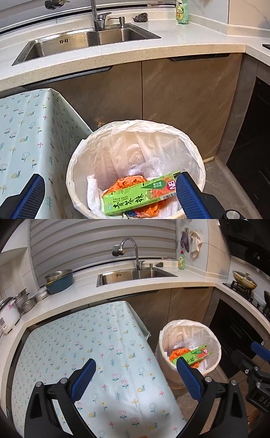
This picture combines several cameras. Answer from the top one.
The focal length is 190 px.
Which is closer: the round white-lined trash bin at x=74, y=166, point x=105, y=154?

the round white-lined trash bin at x=74, y=166

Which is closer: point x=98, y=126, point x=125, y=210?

point x=125, y=210

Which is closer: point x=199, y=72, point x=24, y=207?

point x=24, y=207

